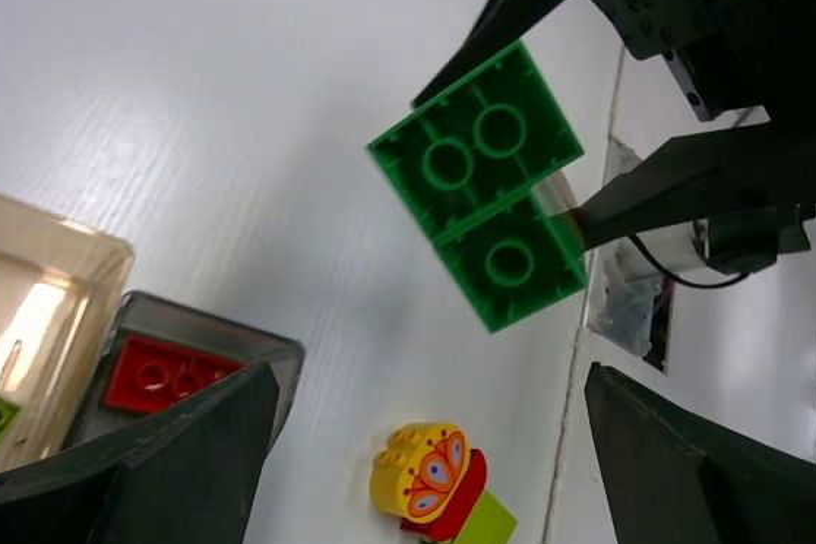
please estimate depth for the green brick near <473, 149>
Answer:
approx. 152 millimetres
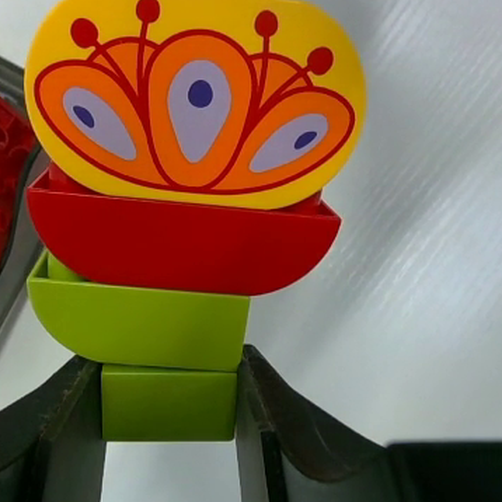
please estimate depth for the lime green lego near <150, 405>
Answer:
approx. 128 millimetres
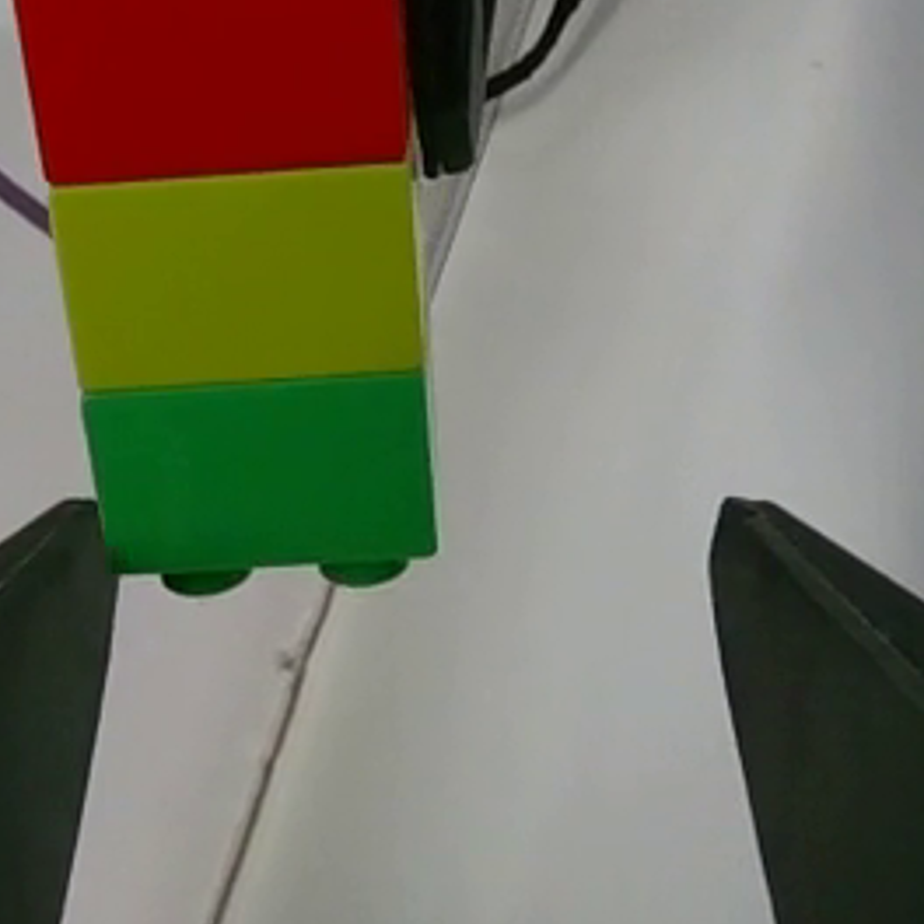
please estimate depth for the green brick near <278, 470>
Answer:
approx. 128 millimetres
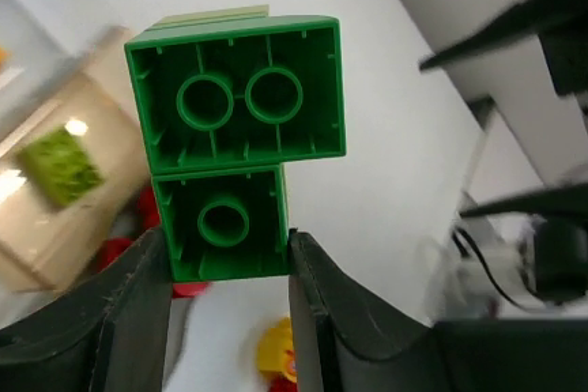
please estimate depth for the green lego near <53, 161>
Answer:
approx. 340 millimetres
